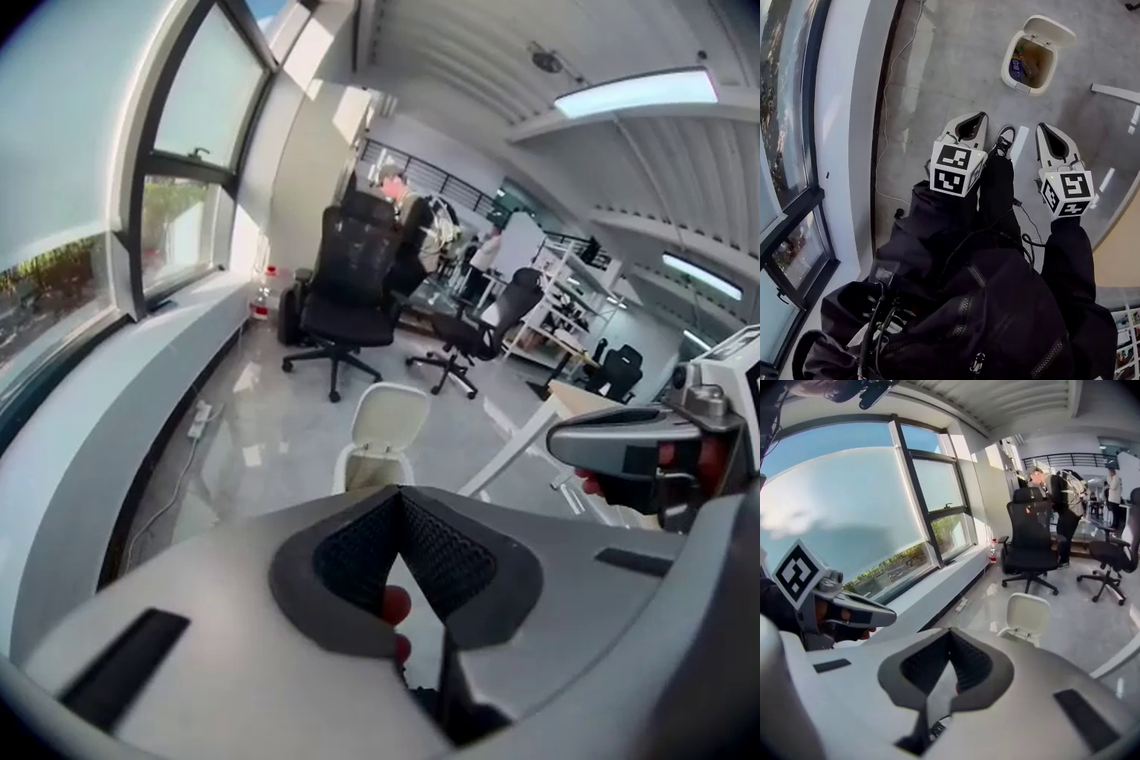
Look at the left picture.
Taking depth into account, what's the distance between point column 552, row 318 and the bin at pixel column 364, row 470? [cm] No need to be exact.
Close to 413cm.

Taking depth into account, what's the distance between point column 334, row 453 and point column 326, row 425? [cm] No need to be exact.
Close to 17cm.

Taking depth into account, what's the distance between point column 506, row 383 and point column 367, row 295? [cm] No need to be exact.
Close to 193cm.

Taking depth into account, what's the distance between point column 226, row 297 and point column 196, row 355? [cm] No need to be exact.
Close to 40cm.

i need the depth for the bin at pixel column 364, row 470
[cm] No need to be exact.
Somewhere near 73cm.

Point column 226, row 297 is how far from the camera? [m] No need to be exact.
Looks like 1.12m.

